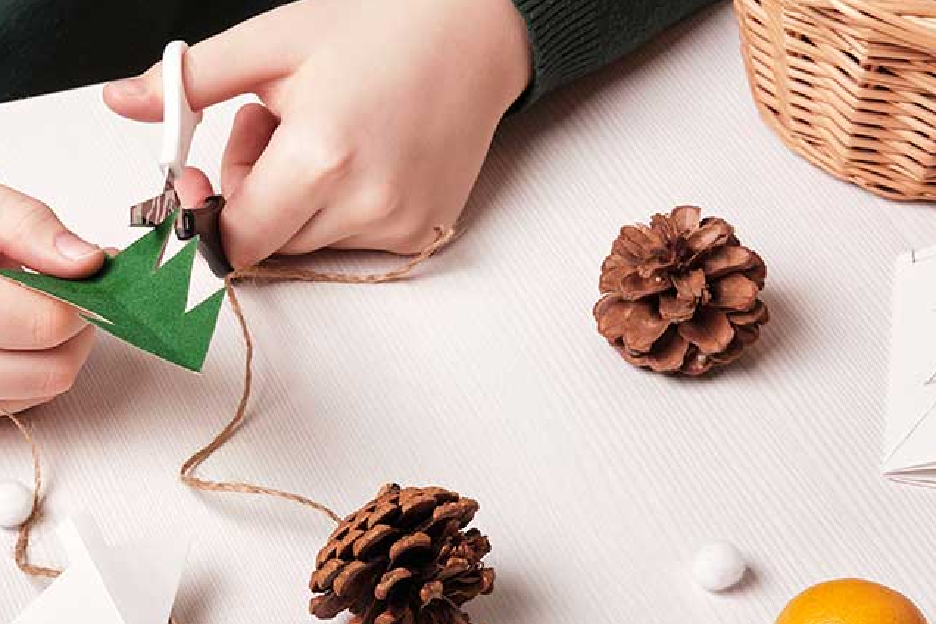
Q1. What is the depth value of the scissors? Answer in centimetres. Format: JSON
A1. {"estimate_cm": 75.8}

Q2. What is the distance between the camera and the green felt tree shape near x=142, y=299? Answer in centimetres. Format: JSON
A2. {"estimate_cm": 70.0}

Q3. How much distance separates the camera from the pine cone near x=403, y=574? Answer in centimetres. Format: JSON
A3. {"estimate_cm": 67.5}

